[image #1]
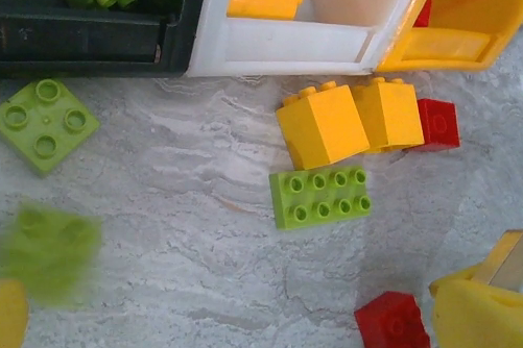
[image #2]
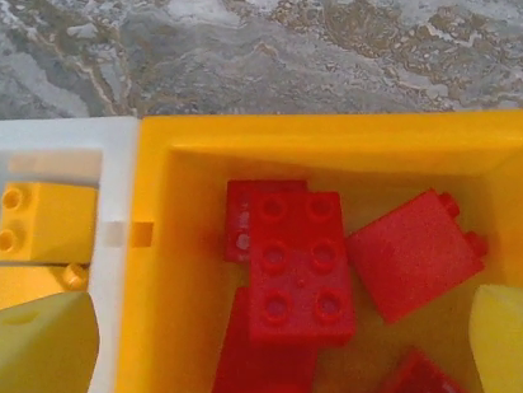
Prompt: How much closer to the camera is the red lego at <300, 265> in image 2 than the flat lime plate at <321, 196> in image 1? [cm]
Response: 7.9 cm

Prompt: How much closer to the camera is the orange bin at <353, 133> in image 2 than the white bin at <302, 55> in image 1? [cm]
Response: 7.6 cm

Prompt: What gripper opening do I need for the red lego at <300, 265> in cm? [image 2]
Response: 3.1 cm

